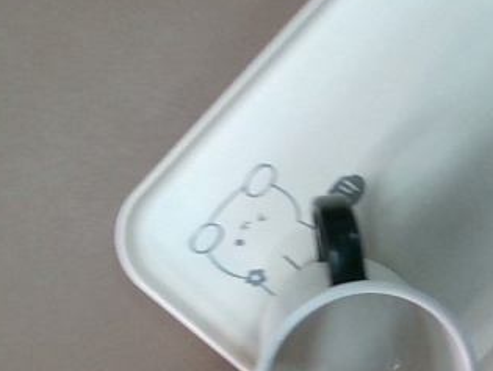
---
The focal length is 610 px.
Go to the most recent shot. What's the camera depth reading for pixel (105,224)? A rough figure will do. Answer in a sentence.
From the lens, pixel (105,224) is about 13 in away.
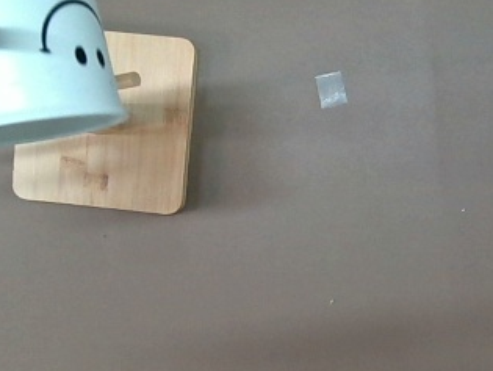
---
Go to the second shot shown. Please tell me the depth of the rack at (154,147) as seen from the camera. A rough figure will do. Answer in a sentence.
The rack at (154,147) lies at roughly 23 in from the camera.
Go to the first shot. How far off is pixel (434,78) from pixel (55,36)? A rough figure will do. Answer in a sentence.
The distance of pixel (55,36) from pixel (434,78) is about 8 in.
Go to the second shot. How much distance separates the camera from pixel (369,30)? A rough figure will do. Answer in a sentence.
Pixel (369,30) sits 22 in from the camera.
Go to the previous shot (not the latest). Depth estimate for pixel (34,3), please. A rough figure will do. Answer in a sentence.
The distance from the camera to pixel (34,3) is 13 in.
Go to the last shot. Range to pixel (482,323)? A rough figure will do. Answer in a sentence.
Along the camera's viewing axis, pixel (482,323) is 20 in out.
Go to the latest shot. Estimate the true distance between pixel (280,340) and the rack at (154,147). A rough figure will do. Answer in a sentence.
Pixel (280,340) and the rack at (154,147) sit about 8 in from each other.
